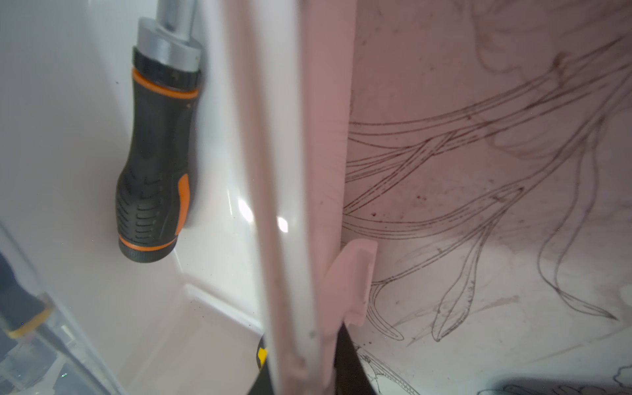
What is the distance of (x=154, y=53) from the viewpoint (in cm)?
7.4

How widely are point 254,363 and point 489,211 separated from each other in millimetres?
185

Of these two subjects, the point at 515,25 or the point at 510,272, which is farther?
the point at 510,272

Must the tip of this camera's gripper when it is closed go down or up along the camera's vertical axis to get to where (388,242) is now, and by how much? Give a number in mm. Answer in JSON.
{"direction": "up", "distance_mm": 28}

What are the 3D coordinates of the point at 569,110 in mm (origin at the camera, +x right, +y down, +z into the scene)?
(79, -24, 68)

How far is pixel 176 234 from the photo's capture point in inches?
4.84

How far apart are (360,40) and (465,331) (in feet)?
0.466

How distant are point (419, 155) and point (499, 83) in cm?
3.1

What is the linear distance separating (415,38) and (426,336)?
14.3 centimetres

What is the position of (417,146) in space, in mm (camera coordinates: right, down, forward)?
(42, -17, 87)

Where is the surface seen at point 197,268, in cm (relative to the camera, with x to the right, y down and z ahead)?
(-8.9, 5.5, 17.5)

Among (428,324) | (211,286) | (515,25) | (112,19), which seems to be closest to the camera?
(515,25)

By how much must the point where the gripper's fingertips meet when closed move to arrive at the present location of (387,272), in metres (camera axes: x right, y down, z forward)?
(0.041, -0.011, 0.025)

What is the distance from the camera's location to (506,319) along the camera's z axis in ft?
0.350

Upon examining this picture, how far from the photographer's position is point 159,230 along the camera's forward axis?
116 mm

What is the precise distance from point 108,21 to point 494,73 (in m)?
0.151

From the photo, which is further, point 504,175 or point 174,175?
point 174,175

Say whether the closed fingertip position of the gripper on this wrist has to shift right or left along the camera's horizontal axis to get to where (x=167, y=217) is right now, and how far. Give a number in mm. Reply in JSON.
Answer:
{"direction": "left", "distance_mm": 74}

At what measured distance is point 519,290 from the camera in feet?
0.321

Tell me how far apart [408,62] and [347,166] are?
0.043 metres

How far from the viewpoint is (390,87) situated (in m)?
0.082

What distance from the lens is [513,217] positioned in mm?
86

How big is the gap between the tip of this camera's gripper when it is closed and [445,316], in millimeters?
77

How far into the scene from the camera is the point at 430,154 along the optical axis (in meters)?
0.087

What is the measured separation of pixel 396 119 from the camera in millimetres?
86

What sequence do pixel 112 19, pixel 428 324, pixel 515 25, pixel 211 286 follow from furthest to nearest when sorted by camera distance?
pixel 211 286
pixel 428 324
pixel 112 19
pixel 515 25

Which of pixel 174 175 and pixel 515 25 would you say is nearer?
pixel 515 25
